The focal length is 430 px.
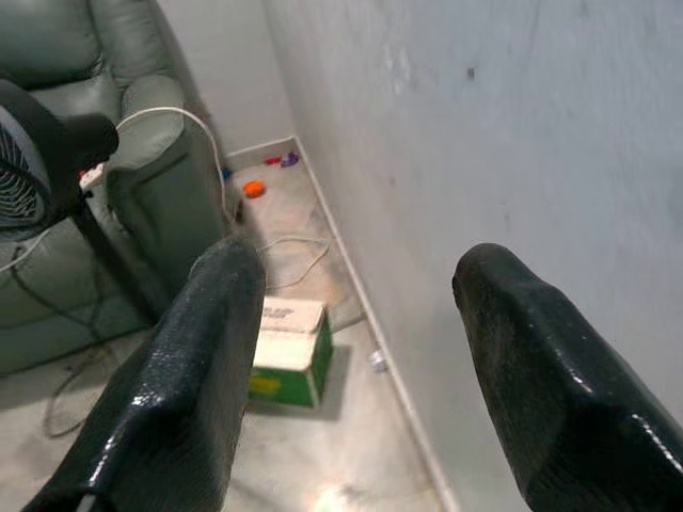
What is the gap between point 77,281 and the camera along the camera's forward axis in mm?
895

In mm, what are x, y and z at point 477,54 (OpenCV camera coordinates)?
(75, -108, 240)

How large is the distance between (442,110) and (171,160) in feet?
2.295

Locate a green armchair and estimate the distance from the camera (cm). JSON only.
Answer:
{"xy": [149, 137], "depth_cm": 85.9}

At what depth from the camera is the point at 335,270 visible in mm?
1183

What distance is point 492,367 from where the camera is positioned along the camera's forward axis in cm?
8.3

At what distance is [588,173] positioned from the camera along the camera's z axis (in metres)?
0.180

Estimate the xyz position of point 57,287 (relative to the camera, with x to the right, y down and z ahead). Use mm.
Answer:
(-592, 79, 890)

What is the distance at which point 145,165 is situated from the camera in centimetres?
84.7

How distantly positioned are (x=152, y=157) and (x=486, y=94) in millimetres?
760

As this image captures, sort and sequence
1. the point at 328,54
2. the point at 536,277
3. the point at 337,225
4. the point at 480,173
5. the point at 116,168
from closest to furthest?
the point at 536,277, the point at 480,173, the point at 328,54, the point at 116,168, the point at 337,225

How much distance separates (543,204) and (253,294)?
17.9 centimetres

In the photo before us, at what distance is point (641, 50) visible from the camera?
14.2 cm

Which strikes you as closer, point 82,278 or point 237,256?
point 237,256

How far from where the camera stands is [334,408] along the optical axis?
940mm

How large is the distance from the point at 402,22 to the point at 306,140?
0.962m

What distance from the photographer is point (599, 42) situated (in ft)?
0.514

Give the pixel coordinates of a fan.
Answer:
(33, 159)

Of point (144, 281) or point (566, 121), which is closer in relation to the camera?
point (566, 121)
